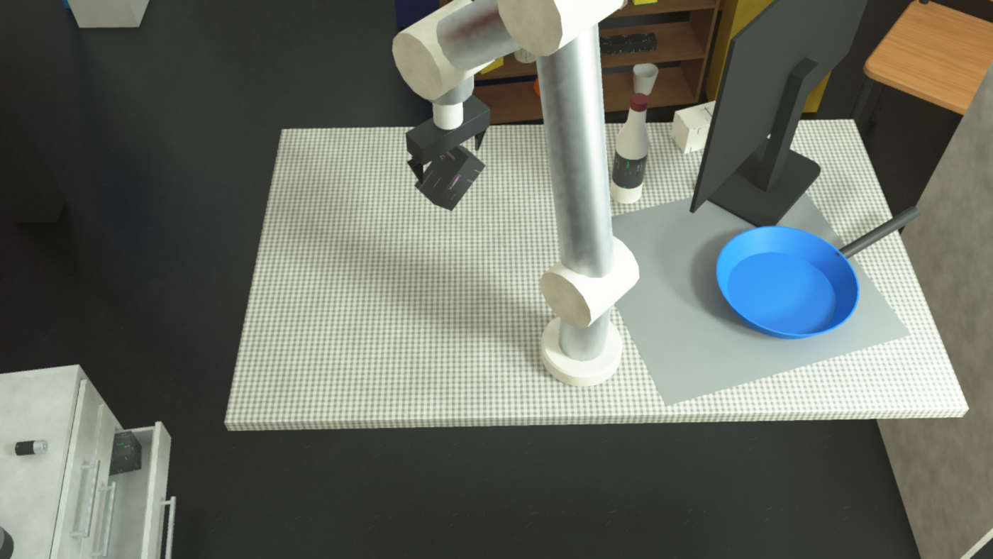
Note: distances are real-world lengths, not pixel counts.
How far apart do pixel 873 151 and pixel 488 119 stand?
1.988 meters

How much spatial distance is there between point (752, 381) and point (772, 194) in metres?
0.423

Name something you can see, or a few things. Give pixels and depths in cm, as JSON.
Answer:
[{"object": "monitor", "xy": [771, 105], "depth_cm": 151.0}, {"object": "box", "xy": [450, 176], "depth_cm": 141.2}]

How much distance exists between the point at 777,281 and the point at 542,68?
72.4cm

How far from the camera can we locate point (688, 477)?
2.197 meters

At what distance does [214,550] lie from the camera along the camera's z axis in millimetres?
2089

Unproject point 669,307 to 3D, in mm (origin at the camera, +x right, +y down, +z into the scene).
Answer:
(300, 49, 1536)

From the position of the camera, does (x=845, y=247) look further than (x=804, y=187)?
No

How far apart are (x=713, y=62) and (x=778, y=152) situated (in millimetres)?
1473

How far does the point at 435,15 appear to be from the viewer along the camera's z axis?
120.5cm

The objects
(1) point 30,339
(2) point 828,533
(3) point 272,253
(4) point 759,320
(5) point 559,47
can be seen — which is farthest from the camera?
(1) point 30,339

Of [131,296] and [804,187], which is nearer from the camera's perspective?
[804,187]

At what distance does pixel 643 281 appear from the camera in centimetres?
157.2

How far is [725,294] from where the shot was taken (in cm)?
150.6

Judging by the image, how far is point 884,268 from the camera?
158.8 centimetres

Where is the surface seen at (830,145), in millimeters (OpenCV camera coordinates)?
(673, -269, 1786)

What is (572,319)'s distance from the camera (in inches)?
51.78

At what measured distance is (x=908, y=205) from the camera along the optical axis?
2.762m
